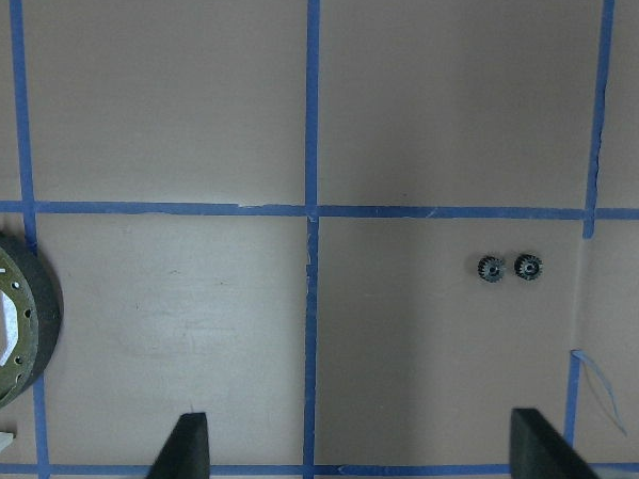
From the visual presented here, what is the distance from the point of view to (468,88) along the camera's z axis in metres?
0.416

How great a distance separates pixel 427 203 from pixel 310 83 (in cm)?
14.1

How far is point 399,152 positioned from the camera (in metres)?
0.421

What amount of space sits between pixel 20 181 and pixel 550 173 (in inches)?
17.73

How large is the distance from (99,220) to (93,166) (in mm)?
45

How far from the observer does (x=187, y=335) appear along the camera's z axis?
1.428ft

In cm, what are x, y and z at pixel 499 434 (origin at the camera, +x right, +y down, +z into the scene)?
(16.6, 18.0, 45.5)

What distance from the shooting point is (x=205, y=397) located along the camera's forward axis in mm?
443

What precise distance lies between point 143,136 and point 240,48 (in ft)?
0.355

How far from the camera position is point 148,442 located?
1.464 ft

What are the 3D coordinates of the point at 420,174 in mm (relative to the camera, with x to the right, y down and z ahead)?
(87, -56, 424)

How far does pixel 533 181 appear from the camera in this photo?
0.428 metres

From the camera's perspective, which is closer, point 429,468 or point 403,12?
point 403,12

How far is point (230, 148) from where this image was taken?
0.416m

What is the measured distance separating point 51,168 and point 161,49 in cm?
13.5

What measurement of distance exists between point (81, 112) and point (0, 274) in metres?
0.149

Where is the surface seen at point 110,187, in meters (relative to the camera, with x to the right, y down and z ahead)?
(-0.176, -0.044, 0.417)

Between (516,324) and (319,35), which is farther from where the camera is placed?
(516,324)

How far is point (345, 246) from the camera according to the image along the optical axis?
0.430 m

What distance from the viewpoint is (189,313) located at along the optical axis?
43.3 cm

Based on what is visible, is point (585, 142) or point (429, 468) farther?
point (429, 468)
